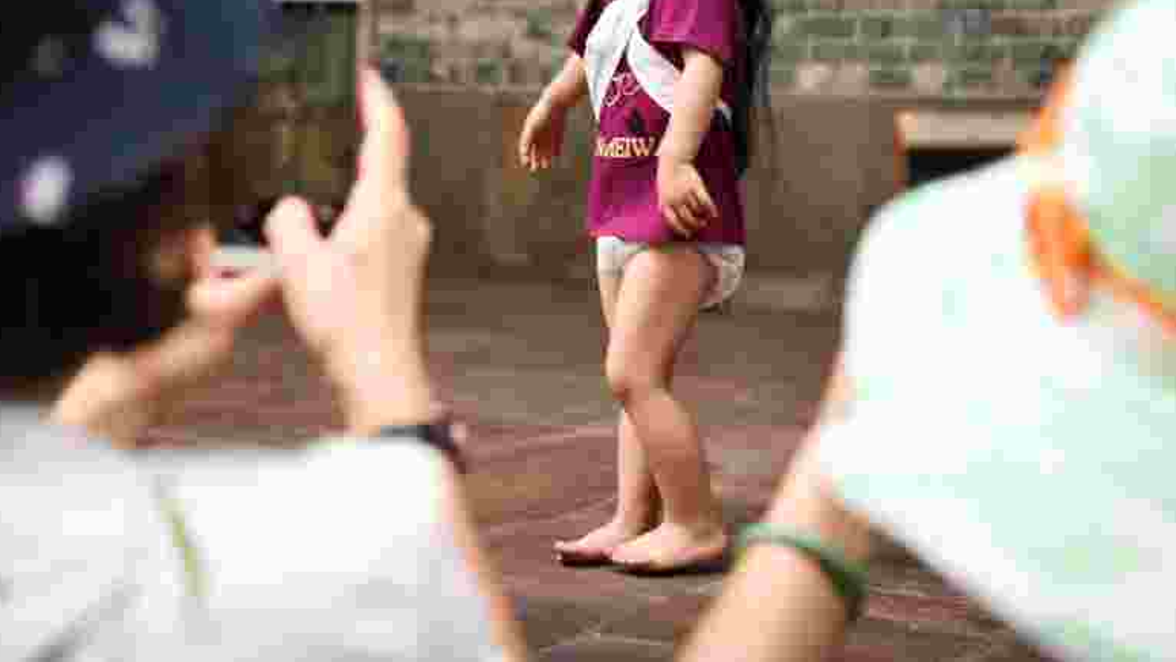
Q1. How far away does the spot at pixel [80, 188] sit from the point where this was shot in cm?
A1. approximately 117.8 cm

Q2. How far away does the green beaded bracelet located at [816, 552] sit from the point where this was shot in cm?
A2. approximately 123.0 cm

Q3. How far away does the wristwatch located at [436, 438] sit from the point where this was shot in cm?
A3. approximately 124.5 cm

